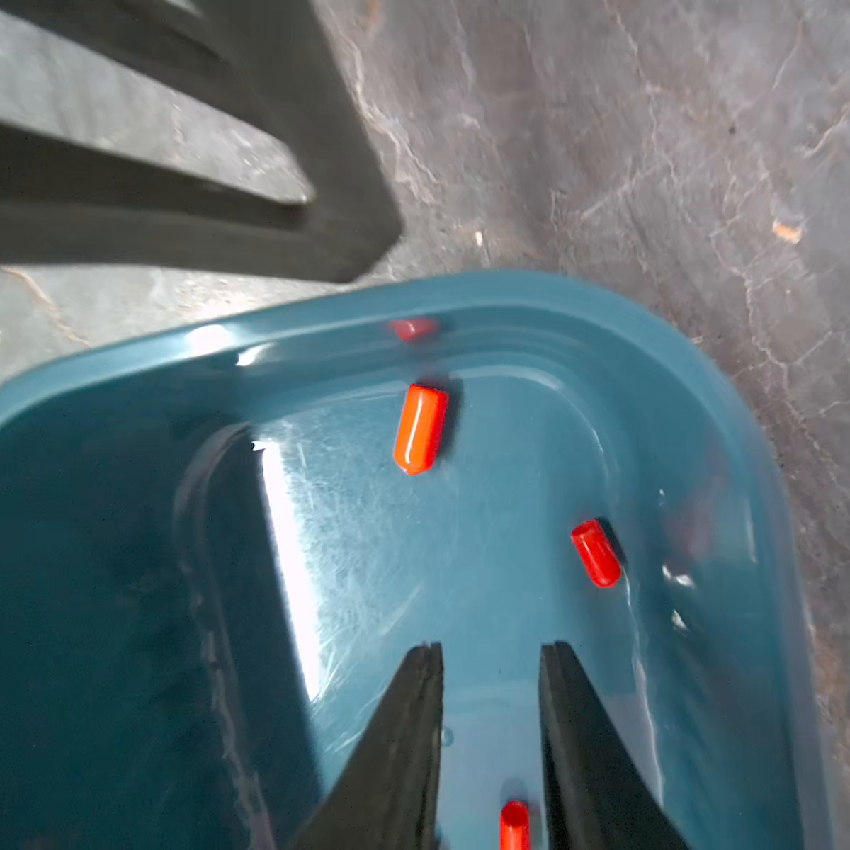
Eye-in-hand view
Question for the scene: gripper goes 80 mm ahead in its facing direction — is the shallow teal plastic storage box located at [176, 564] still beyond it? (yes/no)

no

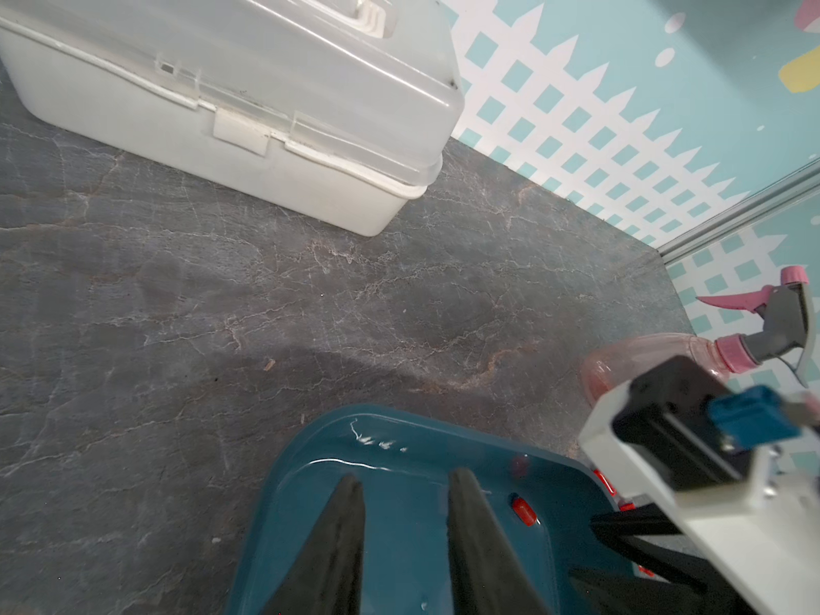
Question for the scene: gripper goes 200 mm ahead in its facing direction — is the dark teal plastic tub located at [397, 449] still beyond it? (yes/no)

no

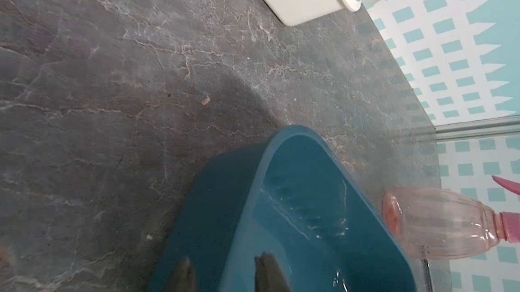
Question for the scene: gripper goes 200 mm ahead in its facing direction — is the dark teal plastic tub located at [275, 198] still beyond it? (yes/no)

no

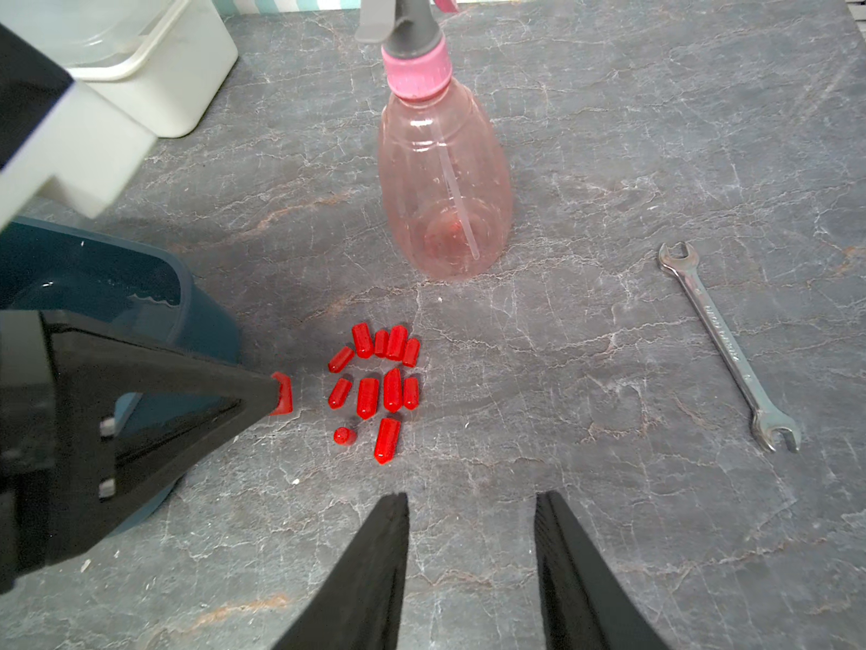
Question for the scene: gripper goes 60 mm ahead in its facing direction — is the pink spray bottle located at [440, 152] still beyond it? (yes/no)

yes

